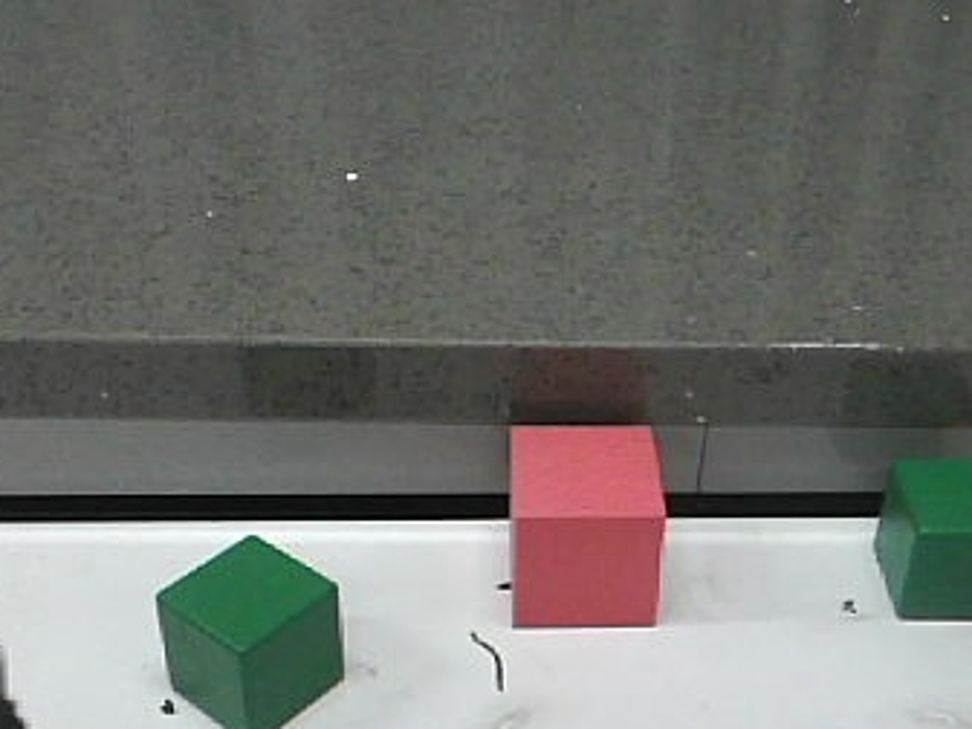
**Can I get the width of the green cube @ x=253, y=617? Answer in a sentence.**
Edge to edge, the green cube @ x=253, y=617 spans 0.071 metres.

